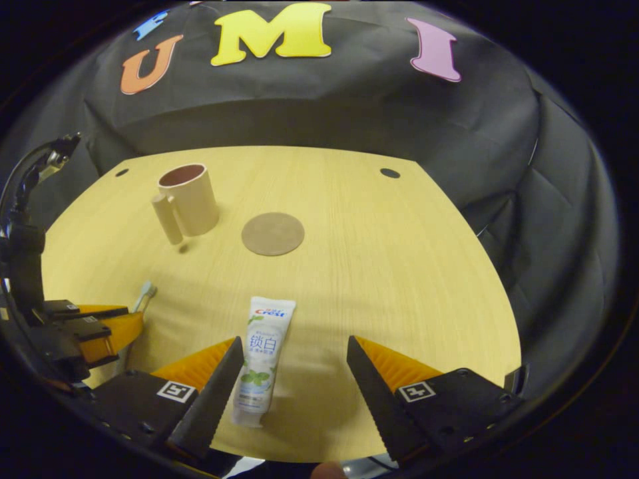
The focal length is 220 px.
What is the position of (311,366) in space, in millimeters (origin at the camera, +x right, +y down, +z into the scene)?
(-4, 142, 184)

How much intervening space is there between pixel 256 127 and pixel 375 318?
642 mm

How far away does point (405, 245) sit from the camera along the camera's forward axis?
1.081ft

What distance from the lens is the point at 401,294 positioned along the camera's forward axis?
10.27 inches

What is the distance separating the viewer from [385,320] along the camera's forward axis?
0.232m

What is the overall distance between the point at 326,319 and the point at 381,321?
64 millimetres

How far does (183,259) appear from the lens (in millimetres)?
268

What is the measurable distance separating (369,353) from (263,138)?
681 mm

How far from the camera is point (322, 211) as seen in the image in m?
0.372

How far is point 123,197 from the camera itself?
1.264 ft

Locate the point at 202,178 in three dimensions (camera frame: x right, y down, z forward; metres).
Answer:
(-0.160, -0.102, 0.268)

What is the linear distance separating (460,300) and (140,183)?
761 millimetres

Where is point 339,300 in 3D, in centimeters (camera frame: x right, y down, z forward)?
(2.4, 8.0, 24.7)

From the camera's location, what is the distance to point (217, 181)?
0.438m

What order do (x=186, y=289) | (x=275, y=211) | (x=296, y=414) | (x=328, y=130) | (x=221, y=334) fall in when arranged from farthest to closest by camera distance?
(x=328, y=130), (x=275, y=211), (x=186, y=289), (x=221, y=334), (x=296, y=414)

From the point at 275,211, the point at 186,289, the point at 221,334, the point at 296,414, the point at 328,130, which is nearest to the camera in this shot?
the point at 296,414

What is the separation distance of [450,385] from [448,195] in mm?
836

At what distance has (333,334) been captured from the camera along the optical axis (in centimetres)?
21.4

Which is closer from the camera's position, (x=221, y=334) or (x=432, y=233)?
(x=221, y=334)

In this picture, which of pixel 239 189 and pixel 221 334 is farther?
pixel 239 189

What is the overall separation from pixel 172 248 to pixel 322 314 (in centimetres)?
24.8

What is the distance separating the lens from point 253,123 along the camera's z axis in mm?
555

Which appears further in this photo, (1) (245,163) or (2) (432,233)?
(1) (245,163)
